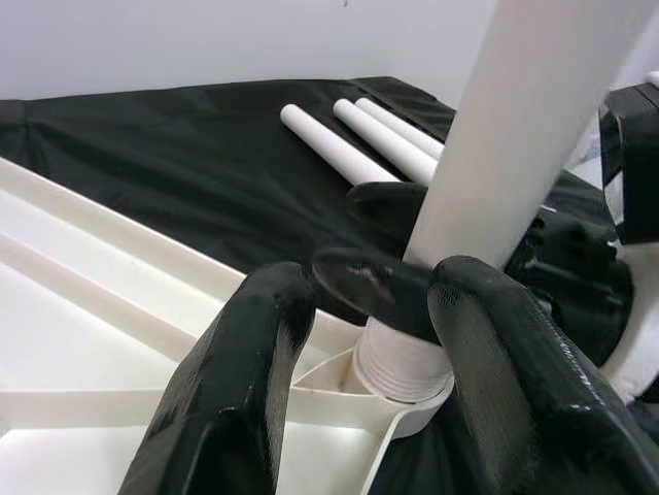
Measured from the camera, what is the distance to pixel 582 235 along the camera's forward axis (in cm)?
14.1

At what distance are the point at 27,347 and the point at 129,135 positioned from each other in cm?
25.8

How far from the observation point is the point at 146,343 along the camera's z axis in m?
0.214

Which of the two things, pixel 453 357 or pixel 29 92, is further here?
pixel 29 92

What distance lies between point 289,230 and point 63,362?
18.1 cm

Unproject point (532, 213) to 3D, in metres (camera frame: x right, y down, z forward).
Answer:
(0.060, -0.010, 0.126)

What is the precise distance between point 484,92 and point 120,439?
0.636 feet

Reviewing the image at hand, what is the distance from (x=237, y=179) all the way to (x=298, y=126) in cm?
11.0

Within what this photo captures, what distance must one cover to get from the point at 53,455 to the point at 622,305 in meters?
0.223

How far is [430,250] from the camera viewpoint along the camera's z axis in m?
0.139

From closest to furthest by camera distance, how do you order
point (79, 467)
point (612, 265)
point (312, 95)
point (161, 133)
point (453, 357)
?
1. point (453, 357)
2. point (612, 265)
3. point (79, 467)
4. point (161, 133)
5. point (312, 95)

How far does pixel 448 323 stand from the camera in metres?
0.093

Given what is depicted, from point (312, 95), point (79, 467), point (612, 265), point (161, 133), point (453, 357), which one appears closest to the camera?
point (453, 357)

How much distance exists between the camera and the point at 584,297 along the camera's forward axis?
5.16 inches

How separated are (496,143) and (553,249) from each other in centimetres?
5.1

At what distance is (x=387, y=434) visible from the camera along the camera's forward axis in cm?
18.9

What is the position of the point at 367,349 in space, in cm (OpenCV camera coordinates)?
(1.4, 4.5, 18.5)

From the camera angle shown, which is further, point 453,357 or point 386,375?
point 386,375

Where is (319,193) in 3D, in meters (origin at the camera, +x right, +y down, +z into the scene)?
(-0.014, -0.049, 0.386)

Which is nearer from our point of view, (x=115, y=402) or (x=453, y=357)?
(x=453, y=357)

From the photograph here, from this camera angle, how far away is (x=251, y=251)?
313 millimetres

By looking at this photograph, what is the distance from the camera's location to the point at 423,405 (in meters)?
0.188

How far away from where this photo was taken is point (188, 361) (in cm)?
6.6
